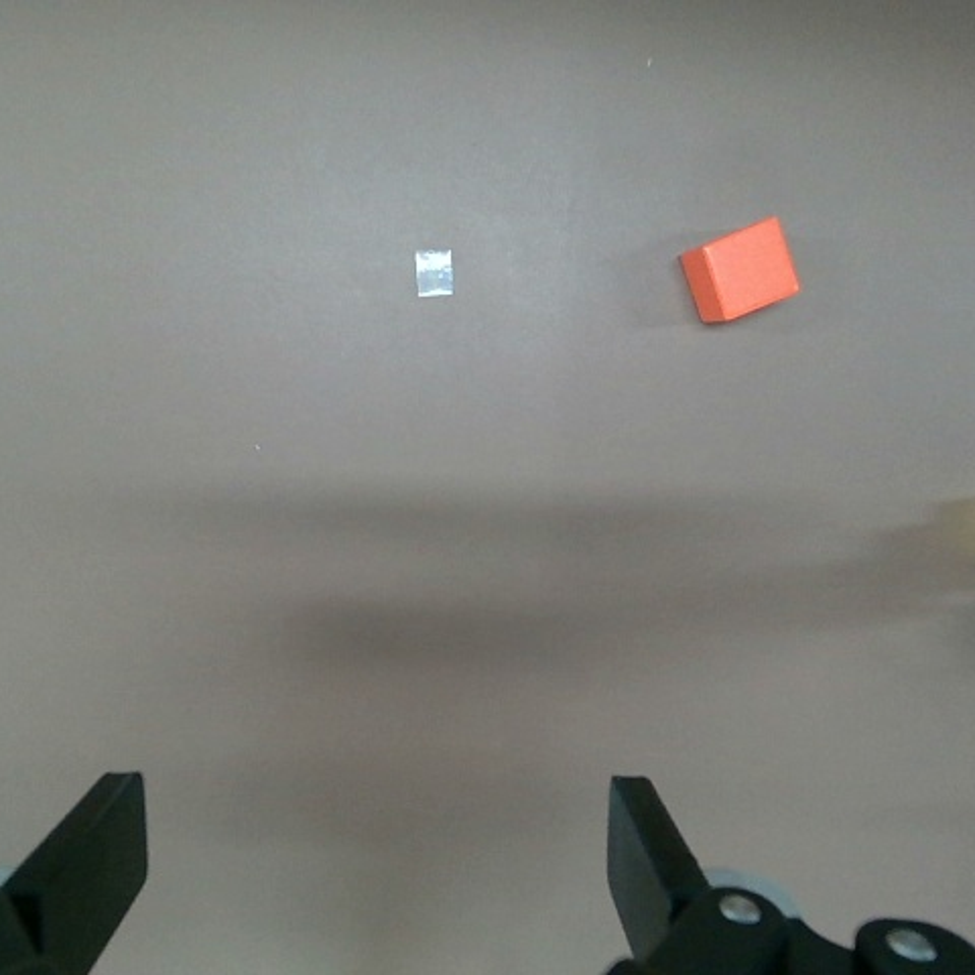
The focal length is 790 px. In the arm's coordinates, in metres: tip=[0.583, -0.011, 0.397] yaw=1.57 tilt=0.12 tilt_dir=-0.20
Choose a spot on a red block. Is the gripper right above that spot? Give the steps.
Red block: at (740, 273)
Going straight down, the gripper lands at: (427, 470)
Offset right in the image ≈ 0.200 m
Offset up in the image ≈ 0.128 m
Image right, in the arm's axes = (cos(yaw), sin(yaw)) = (cos(1.57), sin(1.57)) = (0.001, 1.000)
Image up, in the arm's axes = (-sin(yaw), cos(yaw)) = (-1.000, 0.001)
Move = offset right × image right + offset up × image up = 0.200 × (0.001, 1.000) + 0.128 × (-1.000, 0.001) = (-0.128, 0.200) m
New position = tip + move = (0.583, -0.011) + (-0.128, 0.200) = (0.455, 0.189) m
Distance to move = √((-0.128)² + 0.200²) = 0.237 m
Lined up (within 0.02 m)? 0.237 ≥ 0.02, so no
